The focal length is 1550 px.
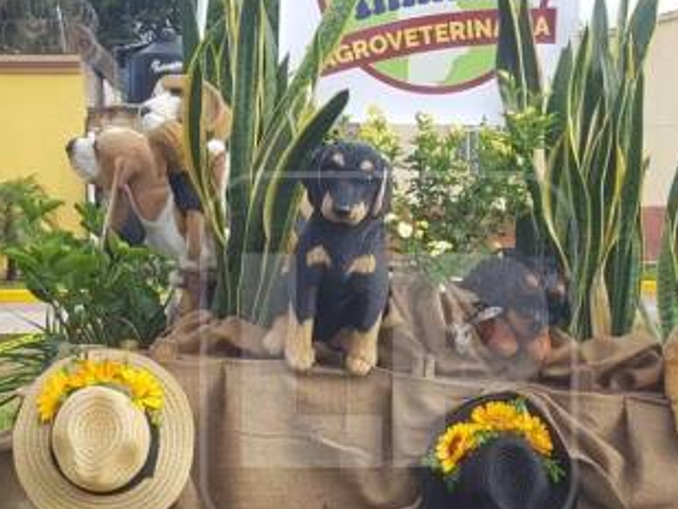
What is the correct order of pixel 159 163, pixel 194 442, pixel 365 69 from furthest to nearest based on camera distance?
1. pixel 365 69
2. pixel 159 163
3. pixel 194 442

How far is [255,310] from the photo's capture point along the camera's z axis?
3344 mm

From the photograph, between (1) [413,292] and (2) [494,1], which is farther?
(2) [494,1]

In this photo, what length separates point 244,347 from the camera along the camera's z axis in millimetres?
3205

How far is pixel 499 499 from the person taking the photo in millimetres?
2938

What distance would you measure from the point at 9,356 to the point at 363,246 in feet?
3.31

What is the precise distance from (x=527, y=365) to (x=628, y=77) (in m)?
0.77

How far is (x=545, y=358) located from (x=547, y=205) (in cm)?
38

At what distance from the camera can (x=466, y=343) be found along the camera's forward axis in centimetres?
332

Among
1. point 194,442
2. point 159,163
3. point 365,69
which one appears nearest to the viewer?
point 194,442

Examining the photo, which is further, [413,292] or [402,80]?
[402,80]

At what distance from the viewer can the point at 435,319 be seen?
3.35 metres

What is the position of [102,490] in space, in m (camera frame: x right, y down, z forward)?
(-0.45, 0.44, 2.91)

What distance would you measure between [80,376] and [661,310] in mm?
1446

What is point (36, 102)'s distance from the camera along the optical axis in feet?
64.6

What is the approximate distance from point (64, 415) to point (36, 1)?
2830cm

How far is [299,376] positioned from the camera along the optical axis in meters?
3.11

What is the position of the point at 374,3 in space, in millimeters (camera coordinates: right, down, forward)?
(115, -801, 5062)

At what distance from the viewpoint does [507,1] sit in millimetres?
3905

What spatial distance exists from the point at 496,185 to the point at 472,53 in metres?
1.71

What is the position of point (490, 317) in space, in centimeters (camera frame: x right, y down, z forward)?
(33, 13, 333)

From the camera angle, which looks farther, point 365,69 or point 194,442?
point 365,69

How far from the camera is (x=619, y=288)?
3578mm
